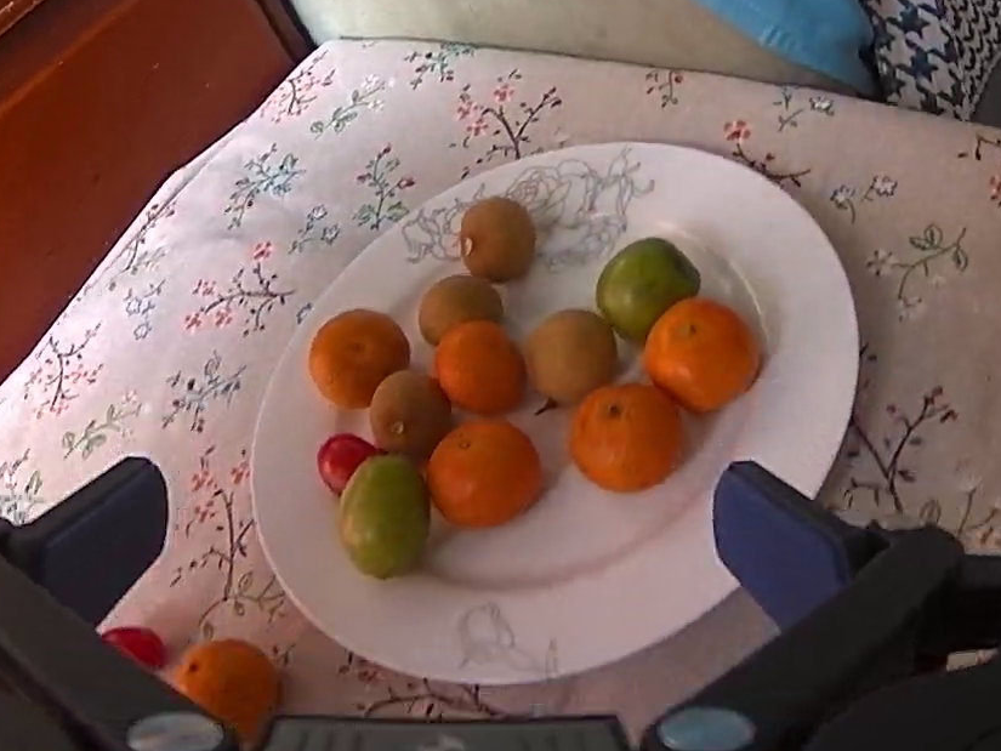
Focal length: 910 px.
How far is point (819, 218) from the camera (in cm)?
28.7
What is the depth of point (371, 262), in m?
0.35
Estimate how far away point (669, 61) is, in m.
0.37
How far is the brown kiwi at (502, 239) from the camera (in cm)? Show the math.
Real span ≈ 2.7 cm
Edge pixels: (460, 239), (535, 239)
Span in pixels = 535 - 460 = 75 px
Distance from the camera = focal length × real span / span in pixels = 910 × 2.7 / 75 = 32.8 cm
